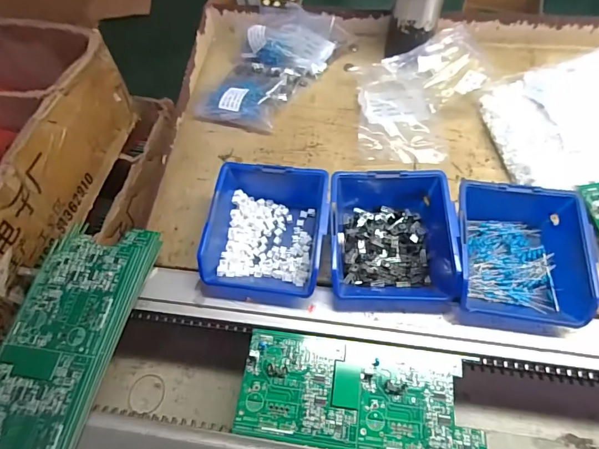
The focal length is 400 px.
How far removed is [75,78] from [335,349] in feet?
1.392

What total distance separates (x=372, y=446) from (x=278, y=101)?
412mm

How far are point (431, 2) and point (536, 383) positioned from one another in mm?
470

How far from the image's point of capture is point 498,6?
1414mm

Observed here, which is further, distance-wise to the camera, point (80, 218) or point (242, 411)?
point (80, 218)

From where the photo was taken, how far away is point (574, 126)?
45.8cm

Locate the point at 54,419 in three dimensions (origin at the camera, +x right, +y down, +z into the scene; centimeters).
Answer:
(-20.5, 16.3, 33.2)

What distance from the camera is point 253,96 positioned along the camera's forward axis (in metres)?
0.515

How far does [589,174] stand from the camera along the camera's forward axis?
0.449m

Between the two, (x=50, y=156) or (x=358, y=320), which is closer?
(x=358, y=320)

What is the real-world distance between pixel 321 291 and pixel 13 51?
56.0 centimetres

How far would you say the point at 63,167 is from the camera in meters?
0.473

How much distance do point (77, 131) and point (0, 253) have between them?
0.555 feet

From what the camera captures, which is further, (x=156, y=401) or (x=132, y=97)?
(x=132, y=97)

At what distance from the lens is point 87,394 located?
34.8cm

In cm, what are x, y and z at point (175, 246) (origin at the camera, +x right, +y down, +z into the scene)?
(-14.4, 2.5, 46.0)

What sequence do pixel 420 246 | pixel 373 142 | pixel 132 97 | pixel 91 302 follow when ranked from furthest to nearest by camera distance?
pixel 132 97 → pixel 373 142 → pixel 420 246 → pixel 91 302

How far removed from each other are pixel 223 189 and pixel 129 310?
0.153m

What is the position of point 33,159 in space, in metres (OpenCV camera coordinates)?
(-0.284, -0.070, 0.424)

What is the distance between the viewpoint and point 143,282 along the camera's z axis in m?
0.411

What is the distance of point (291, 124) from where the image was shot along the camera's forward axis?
52.7cm

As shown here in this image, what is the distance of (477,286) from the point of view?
0.406m

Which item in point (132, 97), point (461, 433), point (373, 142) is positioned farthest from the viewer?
point (132, 97)
